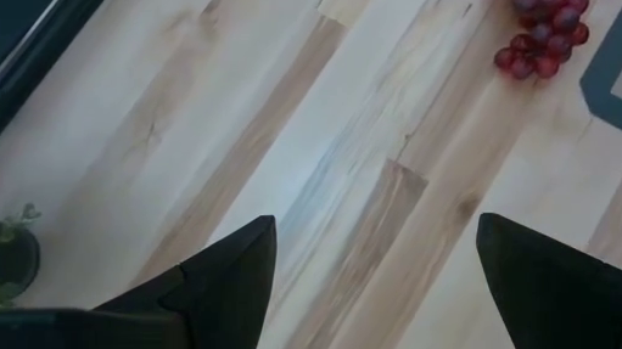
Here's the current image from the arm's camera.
The spot at pixel (465,94) sits deeper in the scene than the spot at pixel (162,287), by 26.1cm.
From the viewpoint of this photo, the spot at pixel (230,173) is 34.8cm away.
The segment joining the spot at pixel (230,173) and the spot at pixel (162,287) has a length of 28.4cm.
The depth at the spot at pixel (136,26) is 38.6cm.
Measured from the camera, the spot at pixel (196,324) is 6.4cm away.
